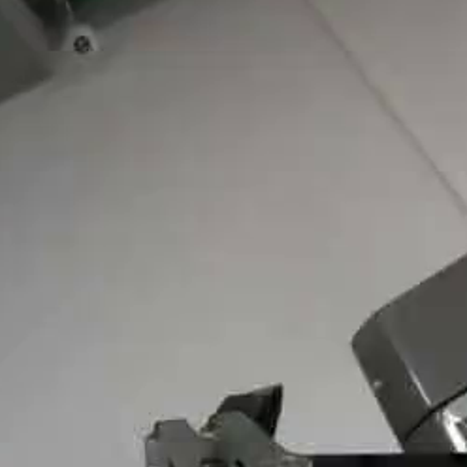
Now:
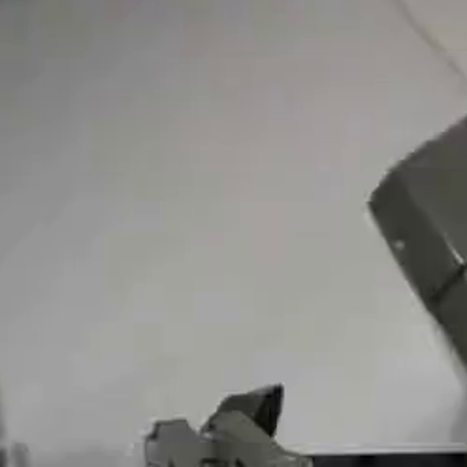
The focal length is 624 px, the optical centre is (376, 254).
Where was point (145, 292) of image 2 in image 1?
[141, 387]
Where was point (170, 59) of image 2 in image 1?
[182, 162]
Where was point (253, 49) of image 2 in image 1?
[260, 157]
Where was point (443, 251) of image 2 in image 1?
[415, 393]
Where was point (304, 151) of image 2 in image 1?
[302, 256]
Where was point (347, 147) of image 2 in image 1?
[343, 255]
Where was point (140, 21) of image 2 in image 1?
[157, 125]
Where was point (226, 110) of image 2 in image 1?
[232, 213]
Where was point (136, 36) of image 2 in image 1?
[152, 139]
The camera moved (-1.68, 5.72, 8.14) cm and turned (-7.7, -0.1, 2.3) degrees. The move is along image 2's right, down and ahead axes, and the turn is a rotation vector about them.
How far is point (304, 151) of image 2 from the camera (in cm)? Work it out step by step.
In image 1: (302, 256)
Lens distortion: small
Corrected for the turn = (302, 256) rotated by (7.7, 0.1, -2.3) degrees = (301, 175)
Disparity in y = 175 - 151 = 24 px
Pixels from centre = 175 - 254 = -79 px
Depth = (focal length * move down - pixels from centre * move ahead) / disparity = (624 * 5.72 - (-79) * 8.14) / 24 = (3569.28 - (-643.06)) / 24 = 4212.34 / 24 = 175.5 cm
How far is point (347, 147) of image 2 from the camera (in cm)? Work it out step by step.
In image 1: (343, 255)
Lens distortion: small
Corrected for the turn = (343, 255) rotated by (7.7, 0.1, -2.3) degrees = (342, 172)
Disparity in y = 172 - 147 = 25 px
Pixels from centre = 172 - 254 = -82 px
Depth = (focal length * move down - pixels from centre * move ahead) / disparity = (624 * 5.72 - (-82) * 8.14) / 25 = (3569.28 - (-667.48)) / 25 = 4236.76 / 25 = 169.5 cm
